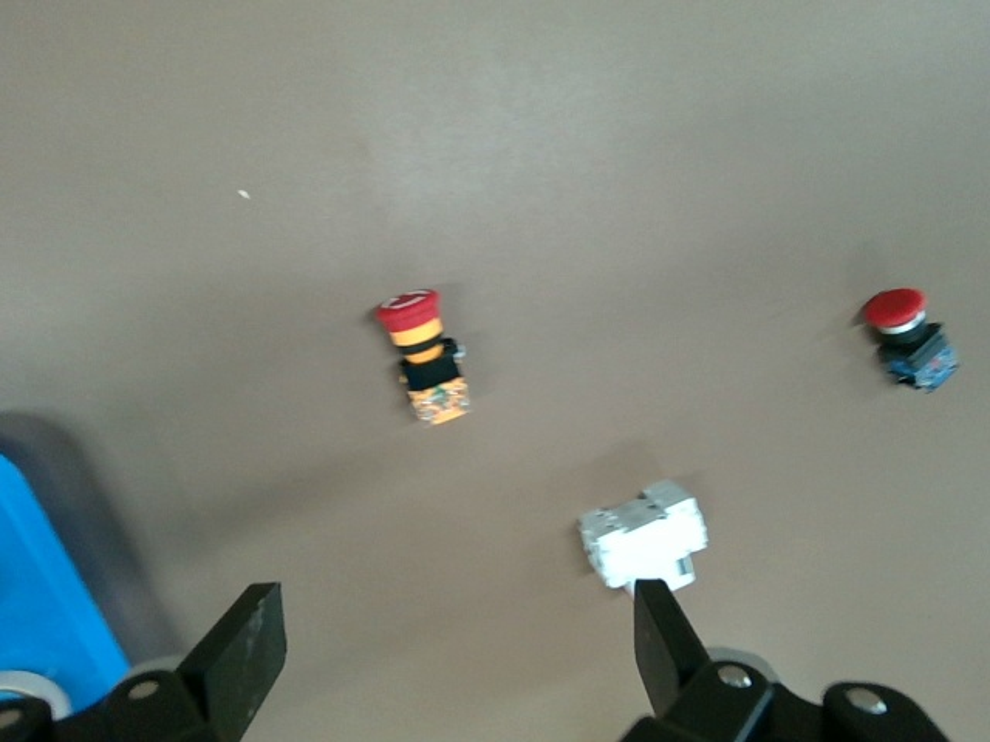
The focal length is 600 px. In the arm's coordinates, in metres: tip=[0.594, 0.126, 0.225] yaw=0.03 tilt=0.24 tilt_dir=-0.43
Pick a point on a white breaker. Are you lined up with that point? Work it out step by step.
White breaker: at (641, 540)
Where the gripper would land: (400, 390)
Gap right in the image ~ 0.158 m
Gap up in the image ~ -0.109 m
Image right, in the arm's axes = (cos(yaw), sin(yaw)) = (cos(0.03), sin(0.03)) = (1.000, 0.030)
Image up, in the arm's axes = (-sin(yaw), cos(yaw)) = (-0.030, 1.000)
Move = gap right * image right + gap up * image up = 0.158 * (1.000, 0.030) + (-0.109) * (-0.030, 1.000) = (0.161, -0.104) m
Goal = tip + move = (0.594, 0.126) + (0.161, -0.104) = (0.755, 0.022) m
Length of the move = sqrt(0.161**2 + (-0.104)**2) = 0.192 m
Lined up (within 0.02 m)? 0.192 >= 0.02, so no
